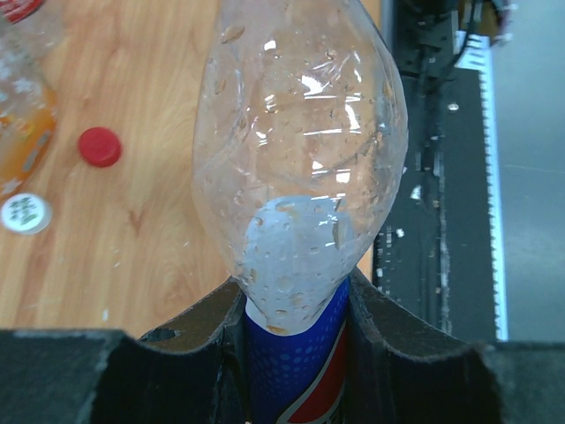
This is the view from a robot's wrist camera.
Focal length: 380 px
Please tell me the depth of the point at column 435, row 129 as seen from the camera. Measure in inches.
14.9
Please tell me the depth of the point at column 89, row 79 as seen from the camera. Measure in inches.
13.2
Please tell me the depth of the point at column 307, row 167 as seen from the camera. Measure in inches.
2.8
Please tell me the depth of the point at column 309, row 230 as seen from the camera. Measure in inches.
2.8
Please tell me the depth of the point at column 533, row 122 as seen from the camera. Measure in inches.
16.0
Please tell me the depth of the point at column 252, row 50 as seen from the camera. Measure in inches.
3.0
